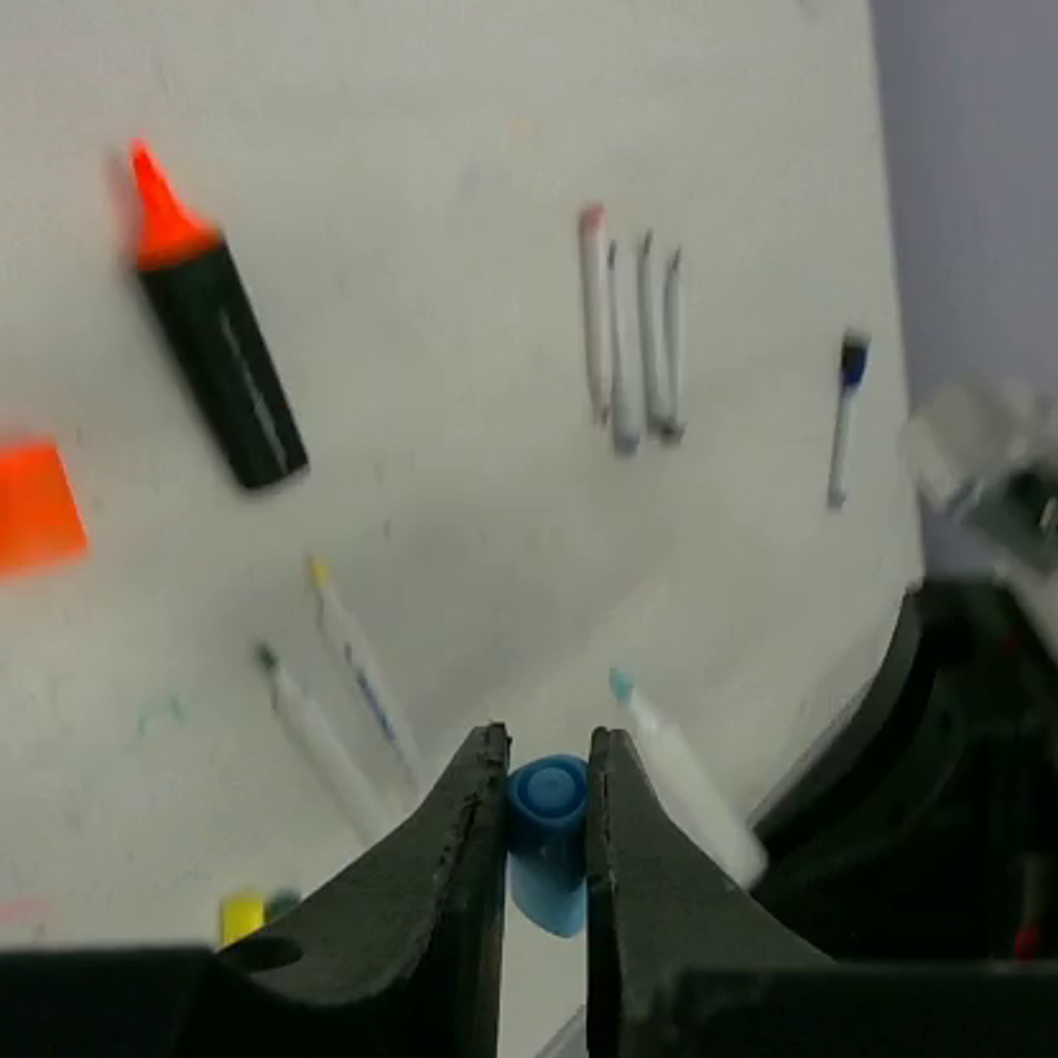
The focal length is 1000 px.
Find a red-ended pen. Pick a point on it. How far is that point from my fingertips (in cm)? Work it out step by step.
Where the fingertips would meet: pixel (567, 738), depth ≈ 14.8 cm
Red-ended pen: pixel (184, 261), depth ≈ 27.6 cm
Ahead = object depth − fingertip depth = 27.6 − 14.8 = 12.8 cm
Right of the fingertips ≈ -11.4 cm
Down from the fingertips ≈ -11.2 cm
Straight-line distance = √(ahead² + right² + down²) = √(12.8² + (-11.4)² + (-11.2)²) = 20.5 cm
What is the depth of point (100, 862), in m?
0.281
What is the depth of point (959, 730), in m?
0.259
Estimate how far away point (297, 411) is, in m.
0.324
